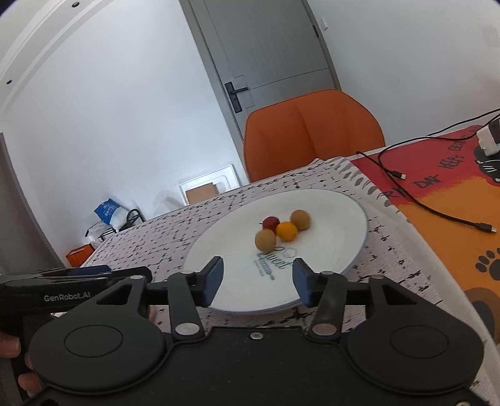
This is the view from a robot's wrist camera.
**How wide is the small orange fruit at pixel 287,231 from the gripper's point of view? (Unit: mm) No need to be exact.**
The small orange fruit at pixel 287,231: about 24 millimetres.

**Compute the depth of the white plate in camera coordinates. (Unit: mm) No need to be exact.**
233 millimetres, roughly.

